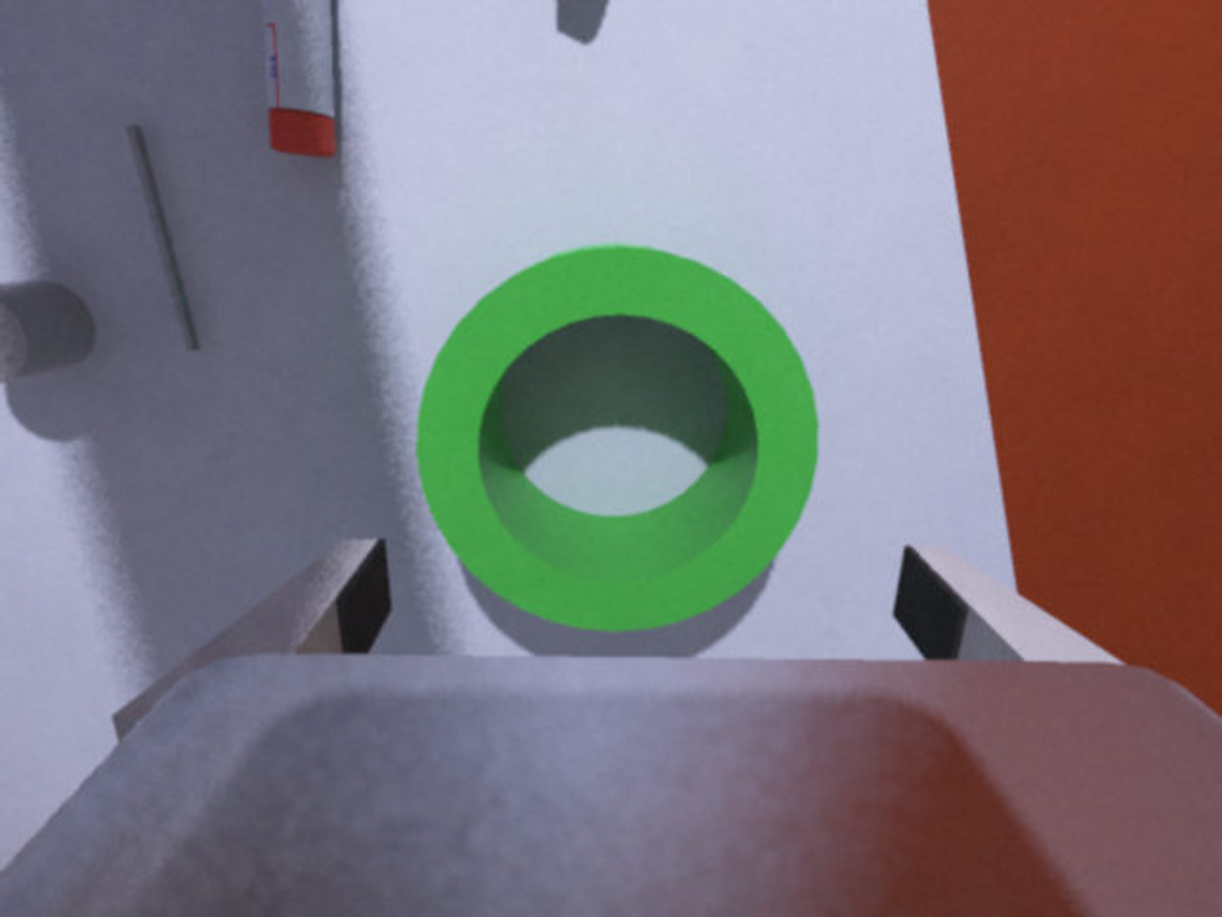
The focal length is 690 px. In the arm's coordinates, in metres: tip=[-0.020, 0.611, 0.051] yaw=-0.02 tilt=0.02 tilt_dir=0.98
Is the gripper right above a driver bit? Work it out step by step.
Driver bit: at (163, 235)
Going straight down, the gripper lands at: (625, 443)
Error right in the image ~ -0.141 m
Error up in the image ~ 0.064 m
Image right, in the arm's axes = (cos(yaw), sin(yaw)) = (cos(-0.02), sin(-0.02)) = (1.000, -0.020)
Image up, in the arm's axes = (-sin(yaw), cos(yaw)) = (0.020, 1.000)
Move = error right * image right + error up * image up = -0.141 * (1.000, -0.020) + 0.064 * (0.020, 1.000) = (-0.140, 0.067) m
New position = tip + move = (-0.020, 0.611) + (-0.140, 0.067) = (-0.160, 0.678) m
Distance to move = sqrt((-0.140)**2 + 0.067**2) = 0.155 m
Lined up (within 0.02 m)? 0.155 >= 0.02, so no
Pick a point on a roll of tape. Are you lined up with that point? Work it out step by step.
Roll of tape: at (661, 541)
Going straight down, the gripper lands at: (625, 443)
Error right in the image ~ 0.011 m
Error up in the image ~ -0.024 m
Image right, in the arm's axes = (cos(yaw), sin(yaw)) = (cos(-0.02), sin(-0.02)) = (1.000, -0.020)
Image up, in the arm's axes = (-sin(yaw), cos(yaw)) = (0.020, 1.000)
Move = error right * image right + error up * image up = 0.011 * (1.000, -0.020) + (-0.024) * (0.020, 1.000) = (0.011, -0.024) m
New position = tip + move = (-0.020, 0.611) + (0.011, -0.024) = (-0.009, 0.587) m
Distance to move = sqrt(0.011**2 + (-0.024)**2) = 0.026 m
Lined up (within 0.02 m)? 0.026 >= 0.02, so no
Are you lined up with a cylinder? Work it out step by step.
Cylinder: at (42, 329)
Going straight down, the gripper lands at: (625, 443)
Error right in the image ~ -0.170 m
Error up in the image ~ 0.039 m
Image right, in the arm's axes = (cos(yaw), sin(yaw)) = (cos(-0.02), sin(-0.02)) = (1.000, -0.020)
Image up, in the arm's axes = (-sin(yaw), cos(yaw)) = (0.020, 1.000)
Move = error right * image right + error up * image up = -0.170 * (1.000, -0.020) + 0.039 * (0.020, 1.000) = (-0.169, 0.042) m
New position = tip + move = (-0.020, 0.611) + (-0.169, 0.042) = (-0.189, 0.653) m
Distance to move = sqrt((-0.169)**2 + 0.042**2) = 0.174 m
Lined up (within 0.02 m)? 0.174 >= 0.02, so no
